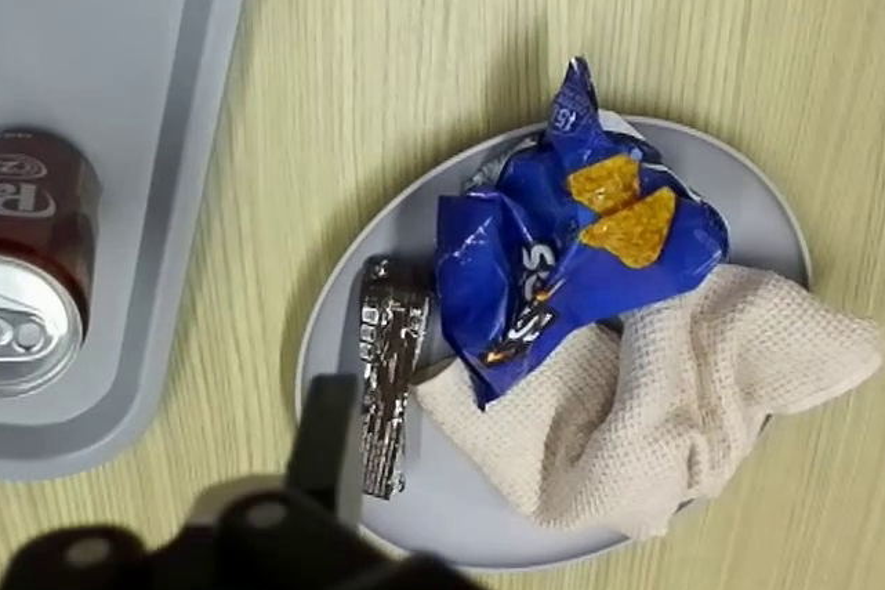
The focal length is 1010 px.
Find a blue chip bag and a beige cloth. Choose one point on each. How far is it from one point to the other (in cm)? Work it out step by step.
Blue chip bag: pixel (577, 239), depth ~ 39.6 cm
Beige cloth: pixel (620, 433), depth ~ 45.9 cm
Gap in the image plane ~ 8.9 cm
Depth gap = 45.9 - 39.6 = 6.3 cm
Straight-line distance = sqrt(gap in the image plane**2 + depth gap**2) = sqrt(8.9**2 + 6.3**2) = 10.9 cm
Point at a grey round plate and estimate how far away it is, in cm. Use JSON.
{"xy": [449, 518], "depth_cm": 54.0}
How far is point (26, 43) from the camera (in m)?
0.375
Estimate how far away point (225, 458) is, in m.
0.495
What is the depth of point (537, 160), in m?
0.416
